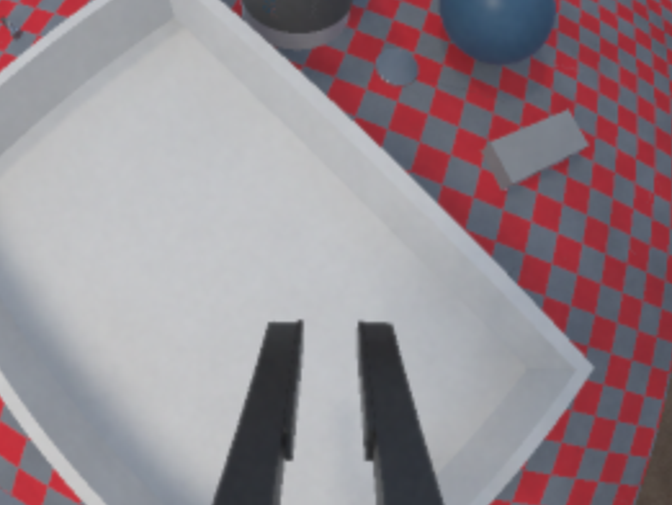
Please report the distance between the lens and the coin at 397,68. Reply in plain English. The depth at the coin at 397,68 is 9.3 inches.
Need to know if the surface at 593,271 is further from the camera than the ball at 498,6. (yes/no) yes
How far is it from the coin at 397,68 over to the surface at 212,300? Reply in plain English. The actual distance between the coin at 397,68 and the surface at 212,300 is close to 6.1 inches.
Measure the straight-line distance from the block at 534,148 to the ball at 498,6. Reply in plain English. Straight-line distance, the block at 534,148 to the ball at 498,6: 3.0 inches.
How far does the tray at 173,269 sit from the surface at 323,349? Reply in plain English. The actual distance between the surface at 323,349 and the tray at 173,269 is close to 3.0 inches.
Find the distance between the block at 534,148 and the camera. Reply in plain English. The camera's distance to the block at 534,148 comes out to 8.9 inches.
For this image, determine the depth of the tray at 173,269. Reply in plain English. The tray at 173,269 lies at roughly 7.9 inches from the camera.
